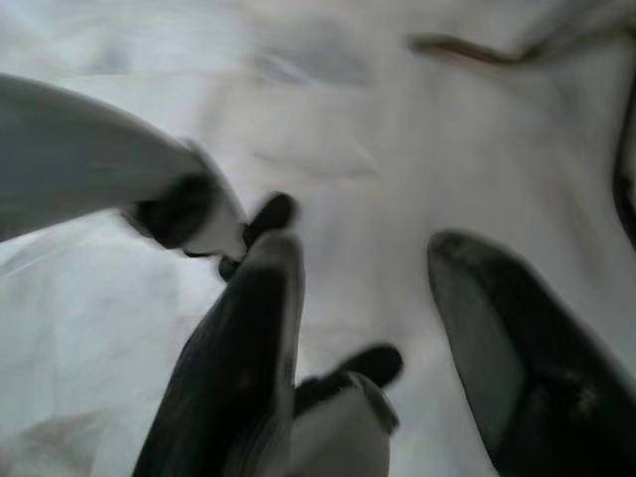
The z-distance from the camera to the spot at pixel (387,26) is 85 cm.
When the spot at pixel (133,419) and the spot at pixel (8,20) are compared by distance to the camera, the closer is the spot at pixel (133,419).
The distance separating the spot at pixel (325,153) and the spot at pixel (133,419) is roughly 63 cm.
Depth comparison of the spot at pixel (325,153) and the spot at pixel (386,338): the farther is the spot at pixel (325,153).
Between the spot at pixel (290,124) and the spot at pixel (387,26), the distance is 30 cm.
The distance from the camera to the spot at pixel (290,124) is 83 cm.
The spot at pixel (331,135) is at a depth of 81 cm.
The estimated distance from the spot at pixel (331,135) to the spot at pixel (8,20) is 84 cm.
